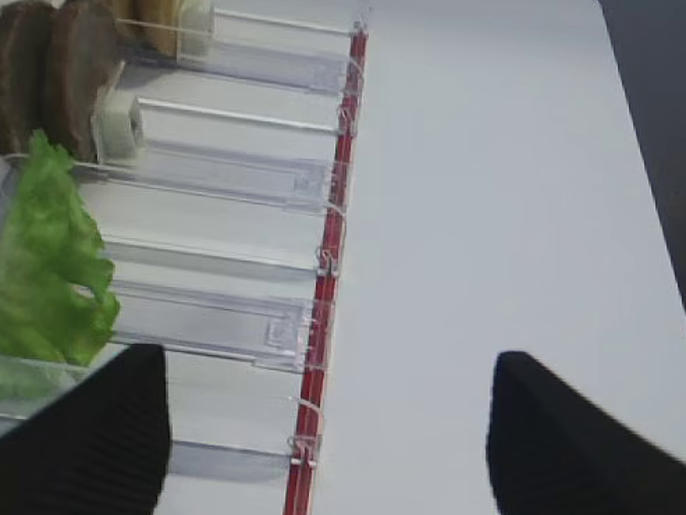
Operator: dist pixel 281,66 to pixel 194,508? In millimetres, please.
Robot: 309 millimetres
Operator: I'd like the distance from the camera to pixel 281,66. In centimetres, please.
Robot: 48.2 centimetres
